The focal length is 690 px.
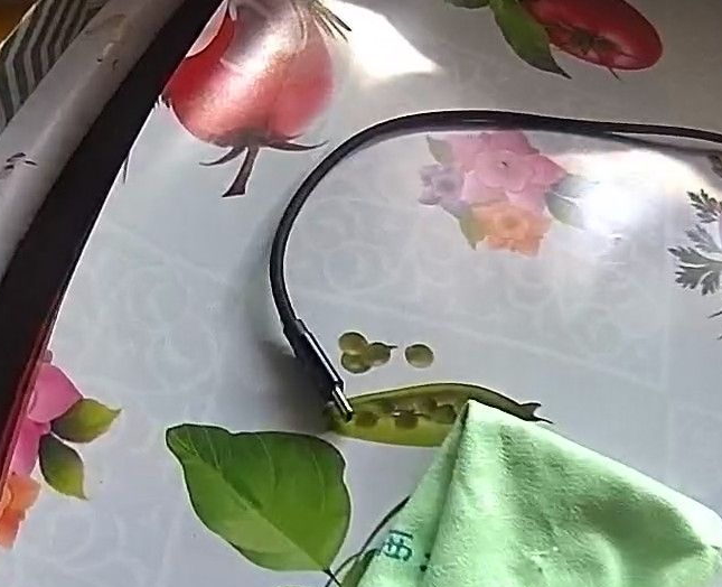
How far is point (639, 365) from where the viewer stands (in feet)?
0.639

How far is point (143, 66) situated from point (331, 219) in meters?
0.137

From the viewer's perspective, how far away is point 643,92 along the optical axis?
265 mm

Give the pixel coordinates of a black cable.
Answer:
(470, 124)

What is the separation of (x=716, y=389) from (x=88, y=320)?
0.604ft

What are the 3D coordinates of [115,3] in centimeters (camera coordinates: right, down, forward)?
(-11.4, -13.9, 28.5)

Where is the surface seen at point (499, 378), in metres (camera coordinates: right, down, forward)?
(0.039, 0.023, 0.188)

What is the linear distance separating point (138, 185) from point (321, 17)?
0.095m

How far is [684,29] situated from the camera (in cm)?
30.0

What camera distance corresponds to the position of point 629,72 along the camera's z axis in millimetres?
271

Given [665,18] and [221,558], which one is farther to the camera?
[665,18]

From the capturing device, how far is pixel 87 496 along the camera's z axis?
0.161 metres

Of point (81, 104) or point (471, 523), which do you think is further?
point (81, 104)

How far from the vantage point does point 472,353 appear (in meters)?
0.192

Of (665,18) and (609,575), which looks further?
(665,18)

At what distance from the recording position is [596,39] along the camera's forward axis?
280mm

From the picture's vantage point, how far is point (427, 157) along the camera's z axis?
9.00 inches

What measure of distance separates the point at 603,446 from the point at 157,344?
0.126 meters
